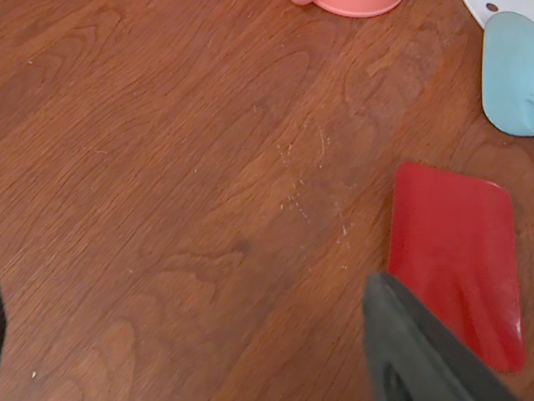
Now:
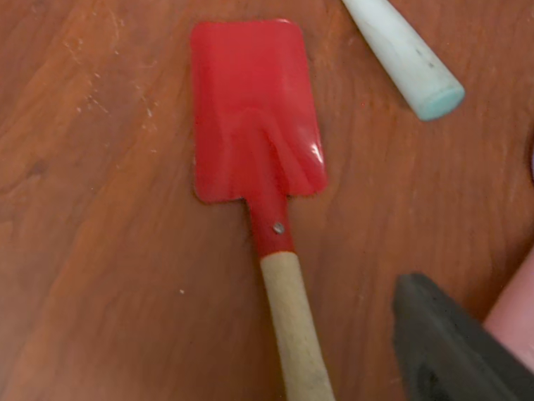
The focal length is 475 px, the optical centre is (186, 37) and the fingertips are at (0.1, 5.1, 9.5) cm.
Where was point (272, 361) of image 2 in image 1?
out of view
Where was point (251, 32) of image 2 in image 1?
[457, 186]
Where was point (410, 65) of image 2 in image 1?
out of view
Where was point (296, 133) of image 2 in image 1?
[495, 302]
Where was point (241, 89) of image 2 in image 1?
[440, 239]
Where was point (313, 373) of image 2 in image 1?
out of view
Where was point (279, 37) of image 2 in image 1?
[486, 199]
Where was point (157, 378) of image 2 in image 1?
out of view
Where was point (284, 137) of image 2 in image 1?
[482, 302]
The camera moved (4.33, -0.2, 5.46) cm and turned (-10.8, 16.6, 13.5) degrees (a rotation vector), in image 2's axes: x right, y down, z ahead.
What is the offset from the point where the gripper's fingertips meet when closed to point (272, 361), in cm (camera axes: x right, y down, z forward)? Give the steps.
In image 1: out of view, so can't triangulate
Depth ≈ 20.7 cm
Right of the camera ≈ 3.8 cm
Down from the camera ≈ 13.2 cm
From the fingertips = (right, down, depth) - fingertips = (3.8, 13.2, 20.7) - (0.1, 5.1, 9.5) = (3.7, 8.1, 11.2) cm
Is that point where the fingertips would close? no
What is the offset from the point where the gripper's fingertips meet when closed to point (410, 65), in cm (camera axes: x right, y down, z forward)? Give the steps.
In image 1: out of view, so can't triangulate
Depth ≈ 24.6 cm
Right of the camera = (x - centre x) * depth / focal length = (410 - 186) * 24.6 / 475 = 11.6 cm
Down from the camera = (y - centre y) * depth / focal length = (65 - 37) * 24.6 / 475 = 1.5 cm
From the fingertips = (right, down, depth) - fingertips = (11.6, 1.5, 24.6) - (0.1, 5.1, 9.5) = (11.5, -3.6, 15.1) cm
Is that point where the fingertips would close? no
